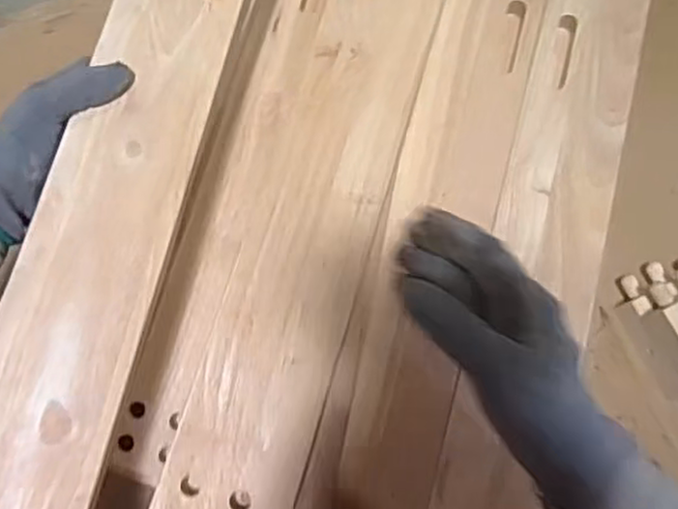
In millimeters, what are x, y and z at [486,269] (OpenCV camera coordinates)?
(74, 7, 357)

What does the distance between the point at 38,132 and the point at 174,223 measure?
0.098 metres

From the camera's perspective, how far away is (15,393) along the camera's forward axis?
0.391 m

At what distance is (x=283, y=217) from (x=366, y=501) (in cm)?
19.7

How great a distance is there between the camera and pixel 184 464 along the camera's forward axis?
43.0 cm

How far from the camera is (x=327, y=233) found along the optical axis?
46.0 centimetres

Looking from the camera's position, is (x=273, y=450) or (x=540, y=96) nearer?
(x=273, y=450)

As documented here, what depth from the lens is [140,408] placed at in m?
0.516

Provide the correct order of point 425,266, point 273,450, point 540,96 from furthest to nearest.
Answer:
point 540,96 > point 273,450 > point 425,266

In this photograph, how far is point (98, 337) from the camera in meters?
0.405

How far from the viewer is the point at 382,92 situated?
0.480 m

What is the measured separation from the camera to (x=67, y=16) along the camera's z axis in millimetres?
638

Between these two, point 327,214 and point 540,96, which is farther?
point 540,96

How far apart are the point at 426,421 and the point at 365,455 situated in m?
0.047

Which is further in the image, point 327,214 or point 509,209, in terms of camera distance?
point 509,209

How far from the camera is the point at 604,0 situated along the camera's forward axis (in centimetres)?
55.9

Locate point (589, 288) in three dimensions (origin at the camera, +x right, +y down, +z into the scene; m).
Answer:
(0.181, 0.024, 0.517)

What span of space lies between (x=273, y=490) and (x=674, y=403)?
13.50 inches

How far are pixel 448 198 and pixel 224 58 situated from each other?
19.2cm

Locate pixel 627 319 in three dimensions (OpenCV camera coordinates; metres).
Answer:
(0.238, 0.052, 0.592)

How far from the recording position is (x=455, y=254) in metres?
0.371

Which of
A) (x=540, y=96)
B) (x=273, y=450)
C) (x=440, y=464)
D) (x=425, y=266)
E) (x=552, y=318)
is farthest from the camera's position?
(x=540, y=96)

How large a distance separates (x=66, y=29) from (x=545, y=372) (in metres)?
0.534
